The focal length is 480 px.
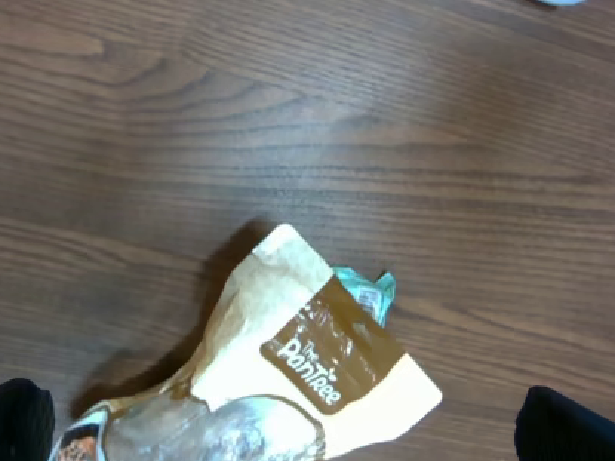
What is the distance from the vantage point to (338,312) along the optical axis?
28.4 centimetres

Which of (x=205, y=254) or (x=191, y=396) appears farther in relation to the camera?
(x=205, y=254)

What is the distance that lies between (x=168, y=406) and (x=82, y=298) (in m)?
0.10

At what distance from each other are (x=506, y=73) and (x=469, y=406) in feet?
0.83

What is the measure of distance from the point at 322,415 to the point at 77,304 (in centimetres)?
17.5

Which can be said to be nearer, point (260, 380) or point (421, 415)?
point (260, 380)

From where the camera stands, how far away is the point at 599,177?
379 millimetres

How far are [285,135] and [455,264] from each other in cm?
15.8

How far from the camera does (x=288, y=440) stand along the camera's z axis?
11.95 inches

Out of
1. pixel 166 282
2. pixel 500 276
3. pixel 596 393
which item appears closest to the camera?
pixel 166 282

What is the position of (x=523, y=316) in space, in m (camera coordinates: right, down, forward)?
(0.167, 0.067, 0.381)

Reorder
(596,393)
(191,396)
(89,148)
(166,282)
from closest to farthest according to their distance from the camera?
(191,396) < (89,148) < (166,282) < (596,393)

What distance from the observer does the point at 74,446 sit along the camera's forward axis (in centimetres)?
29.5

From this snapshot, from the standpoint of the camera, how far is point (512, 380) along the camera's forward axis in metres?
0.39

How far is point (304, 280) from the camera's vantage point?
281mm

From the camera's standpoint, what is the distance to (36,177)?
0.971 ft

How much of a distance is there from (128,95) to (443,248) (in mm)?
243

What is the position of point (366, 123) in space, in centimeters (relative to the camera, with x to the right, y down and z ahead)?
(4.0, -7.3, 33.6)

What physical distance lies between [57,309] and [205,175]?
5.21 inches

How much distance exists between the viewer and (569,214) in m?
0.38

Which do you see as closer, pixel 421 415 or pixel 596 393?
pixel 421 415

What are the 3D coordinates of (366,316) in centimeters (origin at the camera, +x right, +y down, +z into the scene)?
(3.6, 5.2, 29.5)

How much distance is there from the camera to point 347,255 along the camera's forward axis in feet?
1.13
